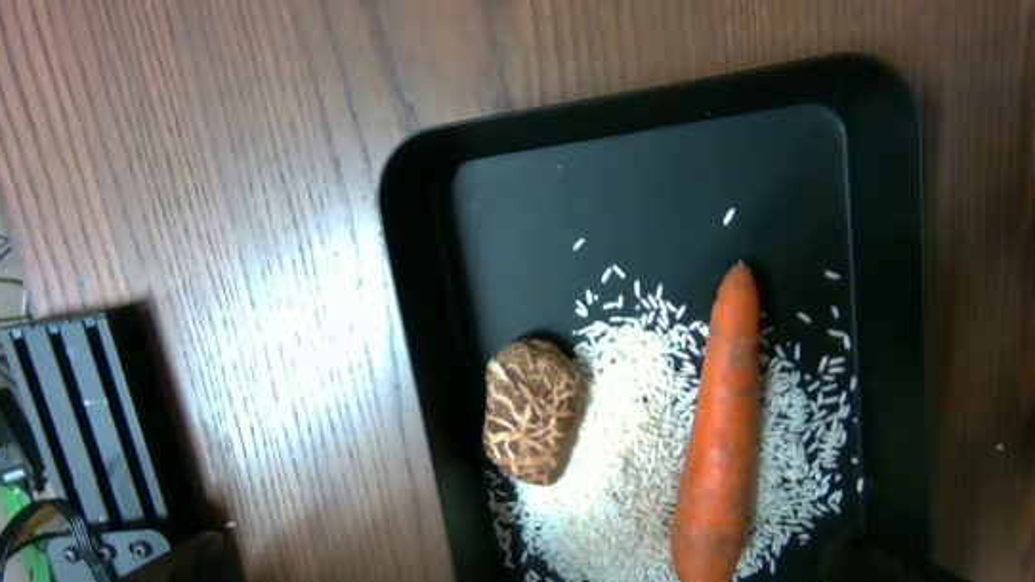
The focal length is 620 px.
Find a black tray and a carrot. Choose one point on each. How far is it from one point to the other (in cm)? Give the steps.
Black tray: pixel (783, 144), depth ≈ 23.9 cm
Carrot: pixel (720, 464), depth ≈ 25.0 cm
Offset across the image ≈ 12.8 cm
Depth offset = 25.0 - 23.9 = 1.1 cm
Distance = sqrt(offset across the image^2 + depth offset^2) = sqrt(12.8^2 + 1.1^2) = 12.8 cm
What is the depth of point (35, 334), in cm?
29.2
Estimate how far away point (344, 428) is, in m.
0.298
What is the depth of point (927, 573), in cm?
7.4
